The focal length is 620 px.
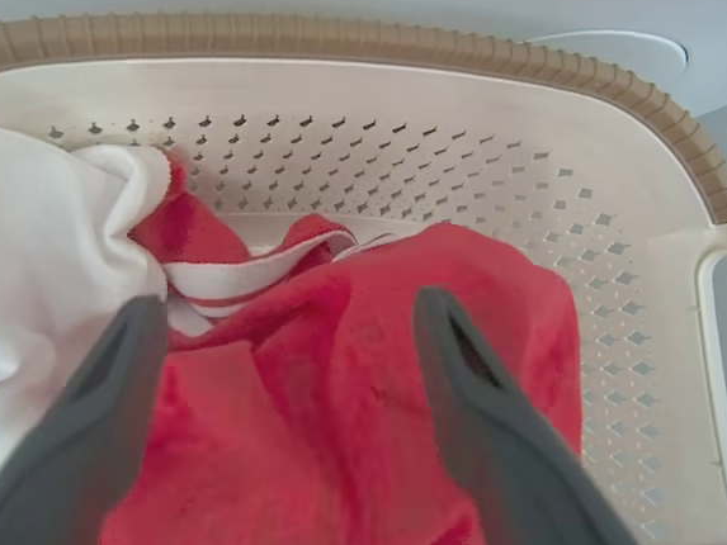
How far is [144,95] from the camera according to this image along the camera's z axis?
18.1 centimetres

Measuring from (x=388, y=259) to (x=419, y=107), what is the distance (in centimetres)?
6.3

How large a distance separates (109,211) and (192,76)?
51 mm

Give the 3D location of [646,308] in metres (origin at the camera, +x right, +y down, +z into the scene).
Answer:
(0.102, 0.013, 0.236)

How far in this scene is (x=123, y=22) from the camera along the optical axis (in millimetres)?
167

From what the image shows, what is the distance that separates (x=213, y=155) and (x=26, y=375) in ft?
0.31

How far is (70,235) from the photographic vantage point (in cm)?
18.3

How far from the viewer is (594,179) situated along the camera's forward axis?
0.762ft

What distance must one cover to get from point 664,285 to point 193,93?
175 mm

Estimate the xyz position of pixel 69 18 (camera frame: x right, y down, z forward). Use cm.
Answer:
(-8.4, -7.2, 16.3)

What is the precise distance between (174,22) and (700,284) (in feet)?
0.63

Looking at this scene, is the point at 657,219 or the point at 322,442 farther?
the point at 657,219

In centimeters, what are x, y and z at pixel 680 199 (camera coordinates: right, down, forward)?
(10.7, -2.5, 21.7)

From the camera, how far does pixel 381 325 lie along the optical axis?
0.17m

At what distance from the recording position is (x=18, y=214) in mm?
175

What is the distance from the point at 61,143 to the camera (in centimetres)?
18.7

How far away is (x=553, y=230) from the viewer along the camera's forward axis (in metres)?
0.26

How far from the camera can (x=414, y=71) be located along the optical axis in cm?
19.5

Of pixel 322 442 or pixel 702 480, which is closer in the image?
pixel 322 442

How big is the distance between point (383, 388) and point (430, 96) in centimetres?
10.1

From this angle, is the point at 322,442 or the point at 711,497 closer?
the point at 322,442
